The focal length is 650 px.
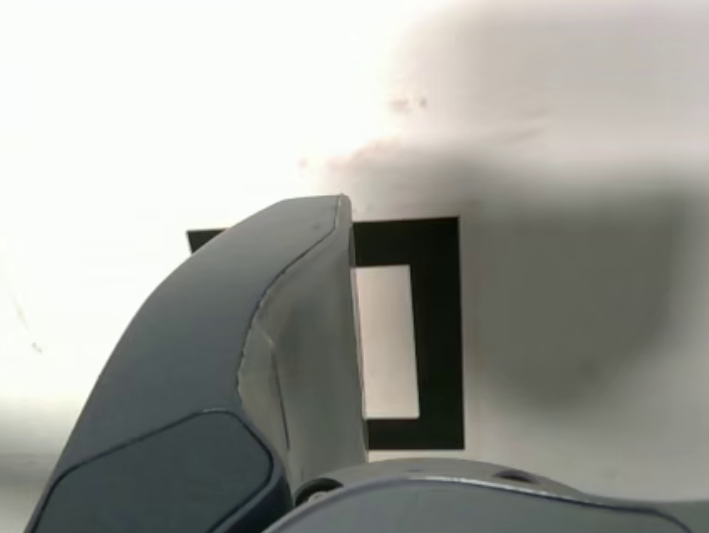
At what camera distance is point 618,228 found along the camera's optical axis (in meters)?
0.219

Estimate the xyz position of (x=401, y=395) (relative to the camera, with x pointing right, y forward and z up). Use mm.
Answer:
(19, 261, -51)

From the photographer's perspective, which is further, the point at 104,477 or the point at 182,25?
the point at 182,25

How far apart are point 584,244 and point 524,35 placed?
0.241 ft

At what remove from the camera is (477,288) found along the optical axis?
0.769 ft

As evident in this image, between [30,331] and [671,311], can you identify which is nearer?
[671,311]

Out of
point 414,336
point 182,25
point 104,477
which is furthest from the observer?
point 414,336

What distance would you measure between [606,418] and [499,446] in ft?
0.143

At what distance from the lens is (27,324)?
26.2 centimetres

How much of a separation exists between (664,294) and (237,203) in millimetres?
153

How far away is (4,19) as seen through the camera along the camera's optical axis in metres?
0.204

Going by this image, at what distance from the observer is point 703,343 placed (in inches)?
9.31

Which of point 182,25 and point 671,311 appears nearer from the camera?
point 182,25

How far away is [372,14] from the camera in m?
0.194

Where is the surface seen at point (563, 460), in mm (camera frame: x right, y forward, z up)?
(86, 269, -80)

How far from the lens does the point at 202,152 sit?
220 mm

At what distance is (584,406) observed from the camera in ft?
0.838

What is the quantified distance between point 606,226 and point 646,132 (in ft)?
0.108

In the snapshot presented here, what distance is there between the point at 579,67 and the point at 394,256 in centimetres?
8.5

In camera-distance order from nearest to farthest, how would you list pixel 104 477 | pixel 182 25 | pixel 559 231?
pixel 104 477, pixel 182 25, pixel 559 231

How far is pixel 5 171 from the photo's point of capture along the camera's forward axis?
0.756 ft

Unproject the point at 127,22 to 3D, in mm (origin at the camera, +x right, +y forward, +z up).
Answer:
(-71, 201, 76)

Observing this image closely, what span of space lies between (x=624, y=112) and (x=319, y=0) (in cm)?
9.9
